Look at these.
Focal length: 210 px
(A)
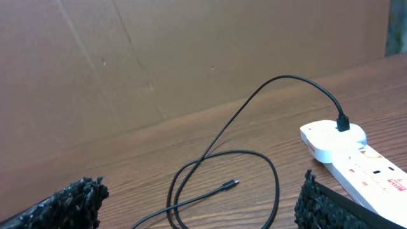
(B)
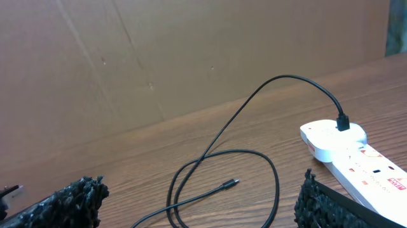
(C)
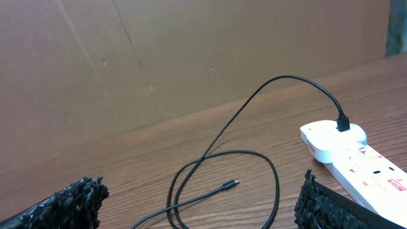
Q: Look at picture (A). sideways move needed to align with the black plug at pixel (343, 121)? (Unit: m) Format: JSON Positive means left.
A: {"left_m": -0.190}
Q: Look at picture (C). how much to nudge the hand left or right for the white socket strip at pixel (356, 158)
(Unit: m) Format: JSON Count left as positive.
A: {"left_m": -0.207}
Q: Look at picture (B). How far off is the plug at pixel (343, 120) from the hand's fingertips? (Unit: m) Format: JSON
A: {"result_m": 0.265}
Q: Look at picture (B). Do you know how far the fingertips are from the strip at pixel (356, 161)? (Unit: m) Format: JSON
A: {"result_m": 0.270}
